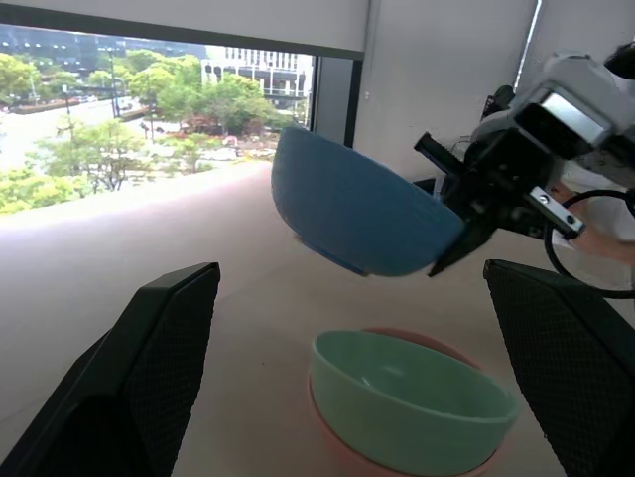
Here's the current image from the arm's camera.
Operator: Where along the depth axis is the pink bowl at column 342, row 453, counting from the camera? Use a full sentence.
Robot: The image puts the pink bowl at column 342, row 453 at a depth of 22.6 cm.
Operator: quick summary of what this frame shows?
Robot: A robot arm holds a tilted blue bowl above a green bowl nested in a pink one on a pale table, with a window looking out on trees and buildings behind.
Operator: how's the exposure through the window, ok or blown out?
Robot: Bright, partly blown out
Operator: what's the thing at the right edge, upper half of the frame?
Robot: It's a robot arm with a black gripper.
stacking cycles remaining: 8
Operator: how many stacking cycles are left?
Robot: There are 8 stacking cycles left.
